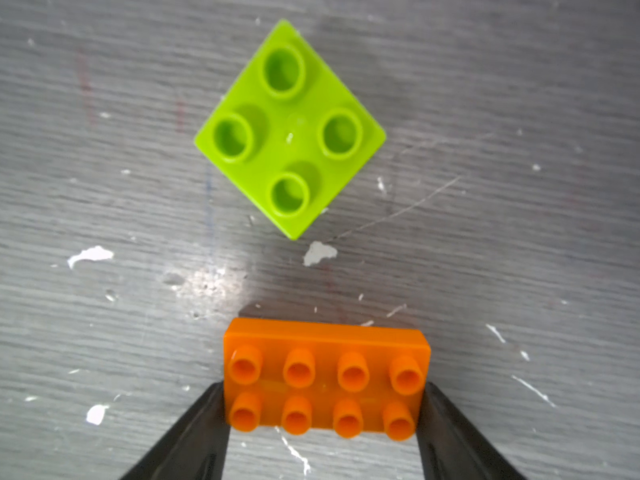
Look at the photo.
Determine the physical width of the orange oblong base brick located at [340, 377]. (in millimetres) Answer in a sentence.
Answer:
The width of the orange oblong base brick located at [340, 377] is 32 millimetres.
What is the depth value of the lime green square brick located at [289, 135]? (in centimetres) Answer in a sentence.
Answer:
The distance between the lens and the lime green square brick located at [289, 135] is 5.8 centimetres.
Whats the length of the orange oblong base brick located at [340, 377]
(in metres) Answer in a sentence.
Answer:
In the real world, the longest dimension of the orange oblong base brick located at [340, 377] is about 0.058 metres.
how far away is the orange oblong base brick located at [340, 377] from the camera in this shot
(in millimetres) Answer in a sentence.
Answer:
The orange oblong base brick located at [340, 377] has a depth from the camera of 78 millimetres.
